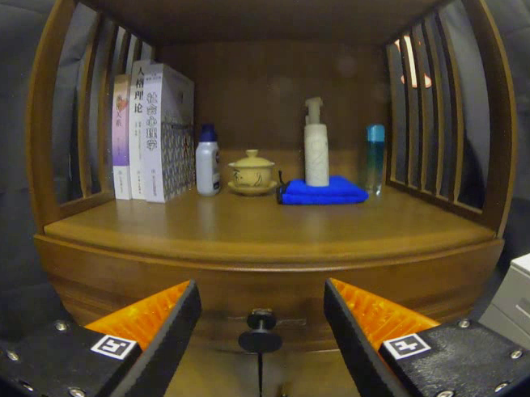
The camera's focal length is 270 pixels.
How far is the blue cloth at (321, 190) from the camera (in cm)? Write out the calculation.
Actual size ≈ 12.1 cm
Opposite edges: (285, 190), (362, 190)
Size in pixels = 362 - 285 = 77 px
Distance = focal length × actual size / size in pixels = 270 × 12.1 / 77 = 42.4 cm
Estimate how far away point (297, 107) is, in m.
0.541
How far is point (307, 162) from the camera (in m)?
0.479
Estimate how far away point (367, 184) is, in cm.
47.1
